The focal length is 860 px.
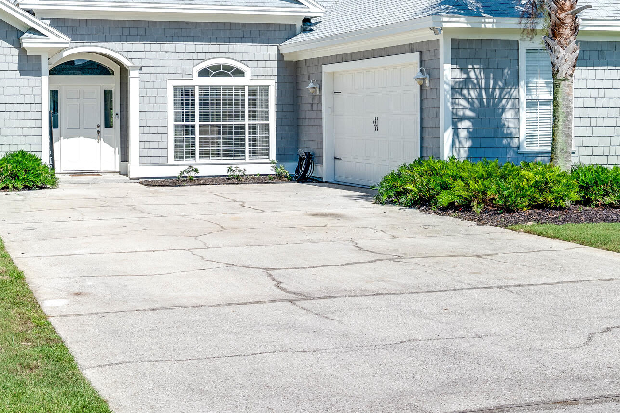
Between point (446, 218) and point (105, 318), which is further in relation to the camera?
point (446, 218)

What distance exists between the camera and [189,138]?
61.4ft

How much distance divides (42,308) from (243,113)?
41.1ft

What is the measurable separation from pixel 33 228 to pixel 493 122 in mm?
7805

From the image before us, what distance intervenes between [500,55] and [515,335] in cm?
922

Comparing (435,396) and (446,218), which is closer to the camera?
(435,396)

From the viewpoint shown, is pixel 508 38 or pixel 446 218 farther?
pixel 508 38

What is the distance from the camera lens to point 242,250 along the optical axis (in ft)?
31.7

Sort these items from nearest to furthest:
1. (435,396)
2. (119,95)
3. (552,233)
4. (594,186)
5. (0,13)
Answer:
(435,396) → (552,233) → (594,186) → (0,13) → (119,95)

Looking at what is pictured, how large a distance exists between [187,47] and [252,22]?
1.58 m

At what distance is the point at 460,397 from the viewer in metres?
4.92

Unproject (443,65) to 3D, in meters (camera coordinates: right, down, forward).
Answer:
(2.19, -2.33, 14.12)

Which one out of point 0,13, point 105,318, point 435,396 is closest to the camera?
point 435,396

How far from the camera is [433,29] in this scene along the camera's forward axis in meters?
13.8

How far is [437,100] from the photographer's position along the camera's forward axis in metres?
14.4

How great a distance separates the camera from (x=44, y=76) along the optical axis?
16.9 m

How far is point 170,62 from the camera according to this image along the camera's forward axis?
59.8ft

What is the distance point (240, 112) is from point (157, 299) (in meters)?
12.0

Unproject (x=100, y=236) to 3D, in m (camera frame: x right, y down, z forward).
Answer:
(-2.58, 0.37, 10.51)

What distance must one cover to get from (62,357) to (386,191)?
356 inches

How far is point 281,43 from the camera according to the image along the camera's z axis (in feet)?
62.2

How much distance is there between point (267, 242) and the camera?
405 inches

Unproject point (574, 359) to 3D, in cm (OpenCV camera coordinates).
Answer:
(168, 96, 568)
